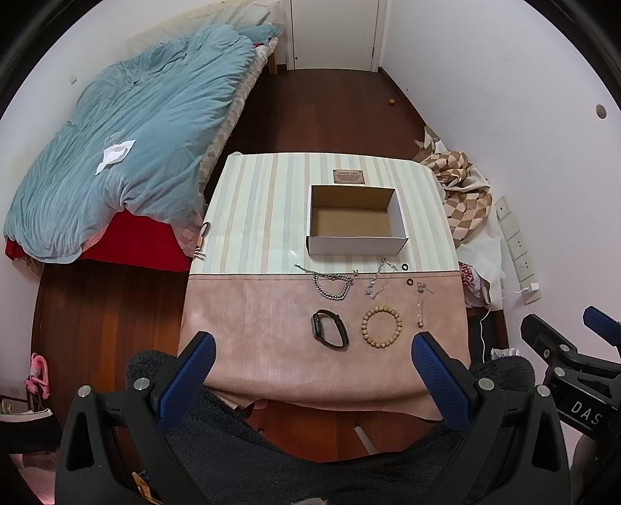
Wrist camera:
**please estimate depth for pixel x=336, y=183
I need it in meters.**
Looks like 0.545 m.

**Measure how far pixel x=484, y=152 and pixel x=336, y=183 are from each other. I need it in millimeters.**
Straight line: 835 mm.

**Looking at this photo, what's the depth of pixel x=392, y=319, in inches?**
About 16.2 in.

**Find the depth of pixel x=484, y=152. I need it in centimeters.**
Close to 79.3 cm.

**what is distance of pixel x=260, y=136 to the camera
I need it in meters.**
Roughly 1.303 m.

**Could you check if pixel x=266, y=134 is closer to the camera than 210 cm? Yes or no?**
Yes

